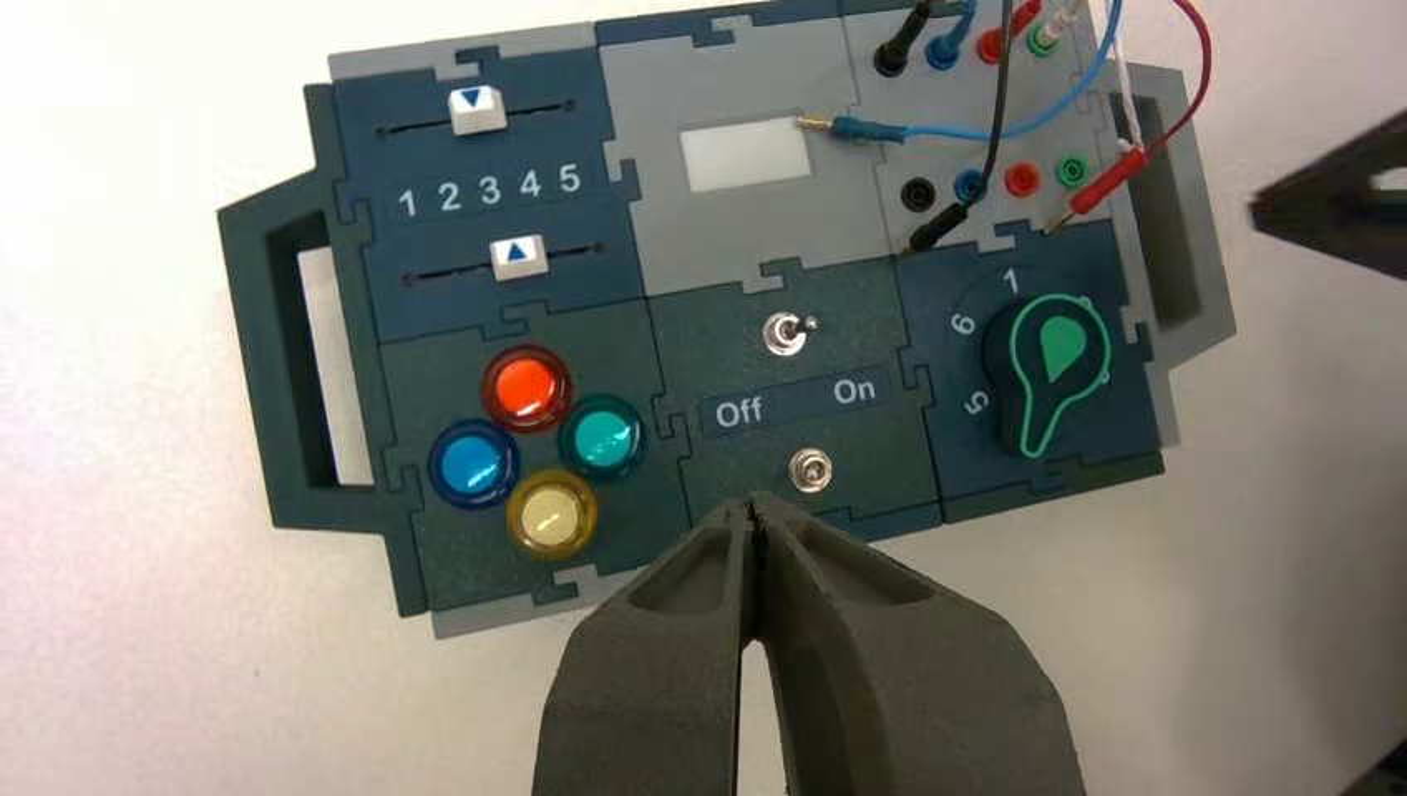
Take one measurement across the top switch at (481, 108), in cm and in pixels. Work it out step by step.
True span ≈ 1.9 cm
Edges: (449, 114), (503, 105)
Span in the image = √((503 − 449)² + (114 − 105)²) = 55 px
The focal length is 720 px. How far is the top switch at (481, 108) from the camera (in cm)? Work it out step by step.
Distance from the camera = focal length × true span ÷ span in the image = 720 × 1.9 ÷ 55 = 24.9 cm
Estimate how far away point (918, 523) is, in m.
0.28
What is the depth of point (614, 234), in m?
0.27
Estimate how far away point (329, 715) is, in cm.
33.3
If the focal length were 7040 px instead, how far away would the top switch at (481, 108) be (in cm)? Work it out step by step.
Distance from the camera = focal length × true span ÷ span in the image = 7040 × 1.9 ÷ 55 = 243.2 cm
